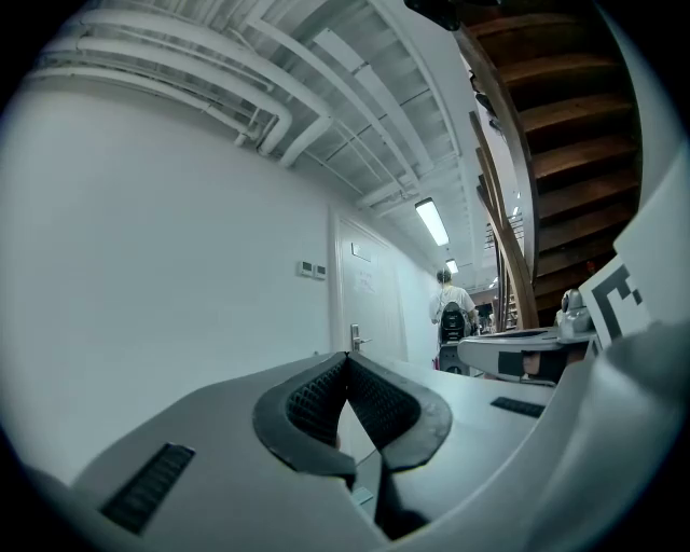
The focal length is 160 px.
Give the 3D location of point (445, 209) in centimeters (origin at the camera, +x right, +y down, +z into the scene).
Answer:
(158.5, -105.6, 224.6)

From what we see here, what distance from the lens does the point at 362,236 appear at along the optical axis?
166.0cm

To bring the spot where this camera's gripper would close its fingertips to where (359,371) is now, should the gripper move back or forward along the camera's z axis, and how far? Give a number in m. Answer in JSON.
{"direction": "back", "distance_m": 0.020}

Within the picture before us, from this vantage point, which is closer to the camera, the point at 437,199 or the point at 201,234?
the point at 201,234

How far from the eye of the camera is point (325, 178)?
1395mm

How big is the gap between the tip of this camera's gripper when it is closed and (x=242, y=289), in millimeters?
738

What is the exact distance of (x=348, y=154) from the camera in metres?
1.35

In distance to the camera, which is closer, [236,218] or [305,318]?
[236,218]

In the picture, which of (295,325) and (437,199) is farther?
(437,199)

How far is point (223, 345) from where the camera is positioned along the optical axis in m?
0.55

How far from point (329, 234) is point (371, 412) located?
124.3cm

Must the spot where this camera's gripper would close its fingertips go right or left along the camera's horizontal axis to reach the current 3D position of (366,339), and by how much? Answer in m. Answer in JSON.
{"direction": "right", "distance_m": 0.160}

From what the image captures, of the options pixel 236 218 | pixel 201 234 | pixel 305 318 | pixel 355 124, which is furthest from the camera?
pixel 355 124

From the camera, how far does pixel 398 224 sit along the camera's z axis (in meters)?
2.65

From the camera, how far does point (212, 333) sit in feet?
1.73

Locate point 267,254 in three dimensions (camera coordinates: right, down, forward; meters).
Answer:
(-0.413, -0.112, 0.812)

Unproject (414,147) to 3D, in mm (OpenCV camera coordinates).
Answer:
(533, -1004, 1015)

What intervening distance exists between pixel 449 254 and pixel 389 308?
3410mm

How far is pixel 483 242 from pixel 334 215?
3.39 metres

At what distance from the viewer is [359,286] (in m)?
1.40

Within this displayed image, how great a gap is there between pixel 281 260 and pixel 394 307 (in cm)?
142.0

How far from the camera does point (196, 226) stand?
55.1cm

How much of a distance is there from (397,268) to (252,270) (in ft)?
6.25

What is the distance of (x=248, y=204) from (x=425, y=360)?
3174 millimetres

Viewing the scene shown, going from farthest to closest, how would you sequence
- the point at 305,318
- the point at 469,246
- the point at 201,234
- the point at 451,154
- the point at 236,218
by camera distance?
the point at 469,246
the point at 451,154
the point at 305,318
the point at 236,218
the point at 201,234

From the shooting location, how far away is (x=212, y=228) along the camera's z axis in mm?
611

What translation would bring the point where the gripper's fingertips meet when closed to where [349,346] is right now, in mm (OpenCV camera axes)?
(21, 465, 1026)
